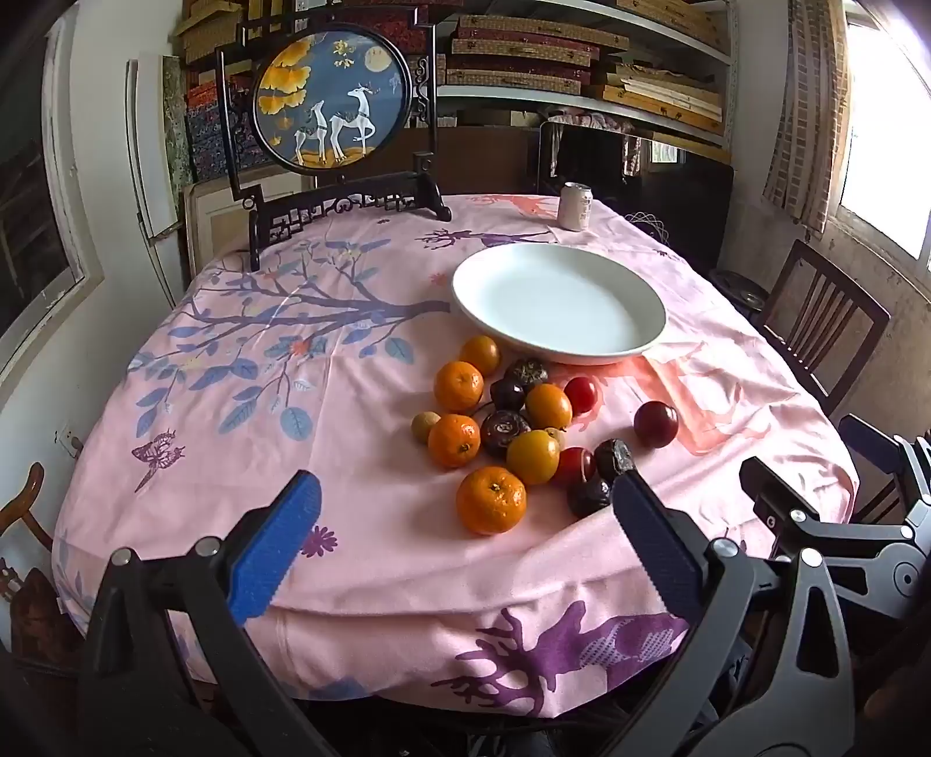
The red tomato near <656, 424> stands 0.031 meters high.
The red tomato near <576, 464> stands 0.022 meters high.
